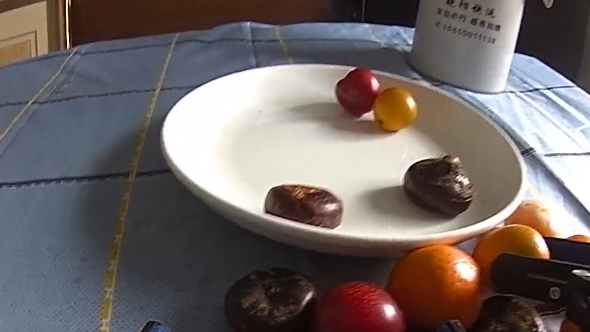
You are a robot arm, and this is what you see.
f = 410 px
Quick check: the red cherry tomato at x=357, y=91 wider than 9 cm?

No

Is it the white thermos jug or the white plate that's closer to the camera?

The white plate

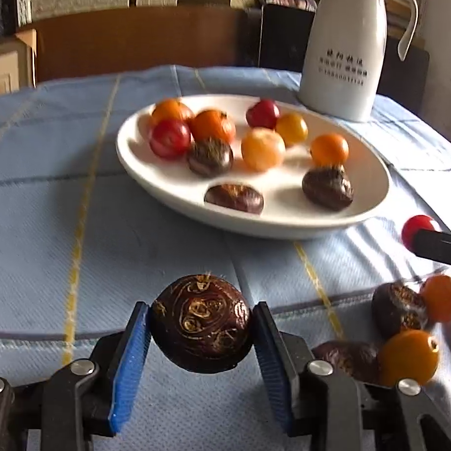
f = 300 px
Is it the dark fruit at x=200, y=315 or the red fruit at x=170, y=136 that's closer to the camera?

The dark fruit

